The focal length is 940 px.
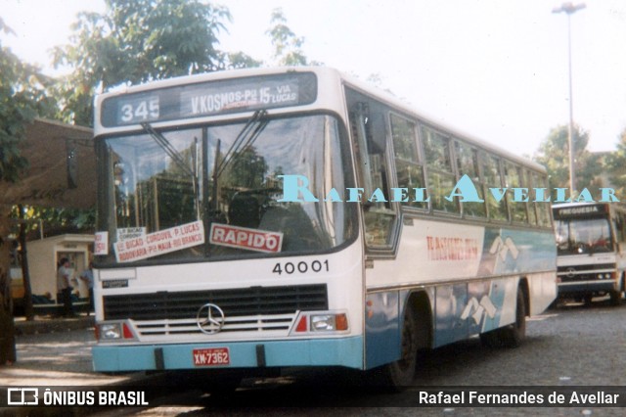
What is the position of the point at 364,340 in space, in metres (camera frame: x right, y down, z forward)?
(0.46, 1.18, 8.39)

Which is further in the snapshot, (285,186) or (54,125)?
(54,125)

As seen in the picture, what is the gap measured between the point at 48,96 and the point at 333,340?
6.43 m

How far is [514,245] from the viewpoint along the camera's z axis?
49.0 feet

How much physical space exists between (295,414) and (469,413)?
1.61 metres

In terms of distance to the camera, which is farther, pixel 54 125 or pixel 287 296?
pixel 54 125

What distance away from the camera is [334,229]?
822cm

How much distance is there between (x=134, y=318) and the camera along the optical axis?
28.3 feet

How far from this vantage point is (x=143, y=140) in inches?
348

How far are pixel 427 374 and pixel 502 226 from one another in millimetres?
3286

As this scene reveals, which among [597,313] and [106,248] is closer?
[106,248]

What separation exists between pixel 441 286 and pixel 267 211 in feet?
11.2

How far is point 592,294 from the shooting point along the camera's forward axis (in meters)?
27.0

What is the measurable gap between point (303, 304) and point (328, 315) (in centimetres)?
24

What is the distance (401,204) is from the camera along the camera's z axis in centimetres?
980

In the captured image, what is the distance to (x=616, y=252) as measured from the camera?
26.3m

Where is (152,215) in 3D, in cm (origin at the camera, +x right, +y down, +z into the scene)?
(-149, 7, 866)

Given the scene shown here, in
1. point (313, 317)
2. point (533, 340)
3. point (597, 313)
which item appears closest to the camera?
point (313, 317)

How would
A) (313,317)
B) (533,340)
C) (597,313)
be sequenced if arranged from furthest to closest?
(597,313) > (533,340) > (313,317)

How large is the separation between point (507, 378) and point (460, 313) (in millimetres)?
1047

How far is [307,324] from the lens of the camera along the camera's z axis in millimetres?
8117

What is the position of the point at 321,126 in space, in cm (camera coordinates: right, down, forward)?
(7, -73, 835)

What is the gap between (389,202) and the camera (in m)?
9.45
